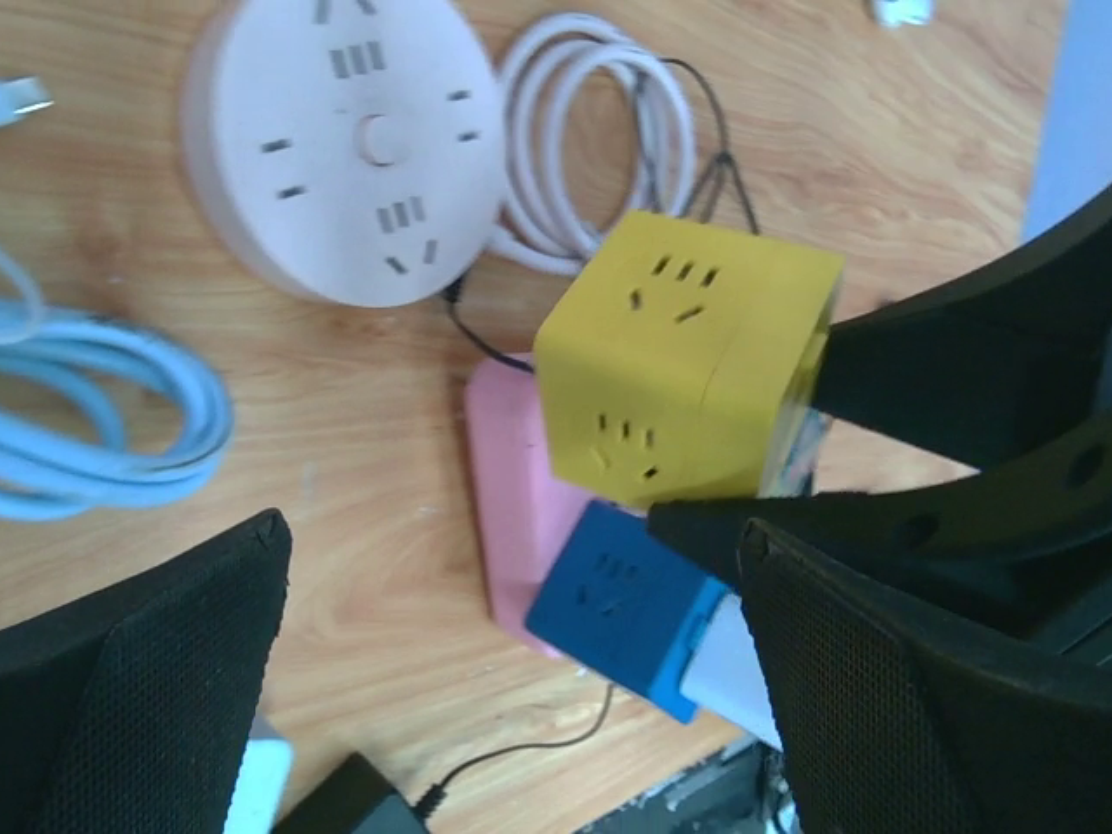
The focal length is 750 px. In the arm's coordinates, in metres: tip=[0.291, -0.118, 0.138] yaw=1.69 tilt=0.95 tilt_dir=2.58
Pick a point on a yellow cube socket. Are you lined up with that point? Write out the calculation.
Yellow cube socket: at (680, 343)
Where the gripper would land, going straight down: (251, 420)
Offset right in the image: about 0.047 m
Offset up in the image: about 0.034 m
Image right, in the arm's axes = (cos(yaw), sin(yaw)) = (cos(1.69), sin(1.69)) = (-0.119, 0.993)
Image up, in the arm's axes = (-sin(yaw), cos(yaw)) = (-0.993, -0.119)
Move = offset right * image right + offset up * image up = 0.047 * (-0.119, 0.993) + 0.034 * (-0.993, -0.119) = (-0.039, 0.043) m
Target = tip + move = (0.291, -0.118) + (-0.039, 0.043) = (0.252, -0.075) m
Length of the move = sqrt((-0.039)^2 + 0.043^2) = 0.058 m
Lined up (within 0.02 m)? 0.058 >= 0.02, so no
